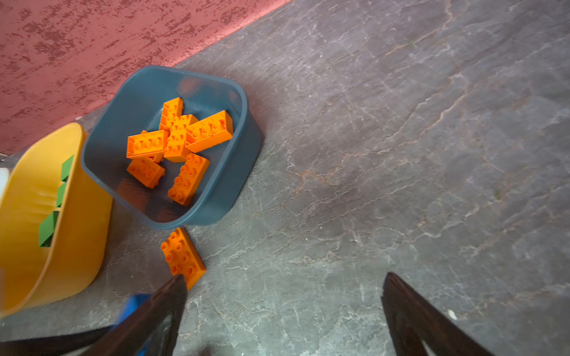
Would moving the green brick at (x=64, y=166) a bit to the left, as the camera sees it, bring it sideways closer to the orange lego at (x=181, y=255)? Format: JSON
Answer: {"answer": "no"}
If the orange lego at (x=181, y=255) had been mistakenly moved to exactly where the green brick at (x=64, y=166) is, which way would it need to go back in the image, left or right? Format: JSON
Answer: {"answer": "right"}
